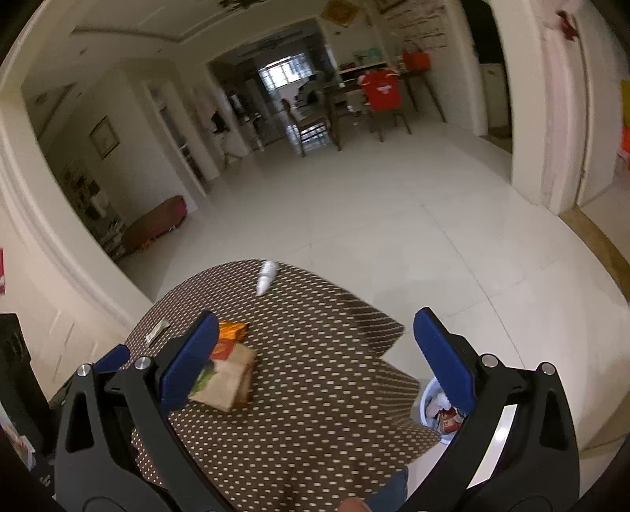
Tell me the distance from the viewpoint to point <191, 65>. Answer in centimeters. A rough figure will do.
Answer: Approx. 319 centimeters
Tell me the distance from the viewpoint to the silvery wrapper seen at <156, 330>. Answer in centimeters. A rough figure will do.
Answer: Approx. 39 centimeters
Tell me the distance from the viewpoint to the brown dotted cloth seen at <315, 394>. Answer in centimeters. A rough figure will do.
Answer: Approx. 24 centimeters
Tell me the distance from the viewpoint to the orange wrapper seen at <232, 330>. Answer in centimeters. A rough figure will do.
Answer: Approx. 32 centimeters
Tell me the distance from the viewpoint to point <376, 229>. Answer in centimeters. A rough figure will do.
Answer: Approx. 152 centimeters
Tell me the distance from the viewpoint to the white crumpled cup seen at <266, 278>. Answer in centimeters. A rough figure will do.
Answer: Approx. 39 centimeters
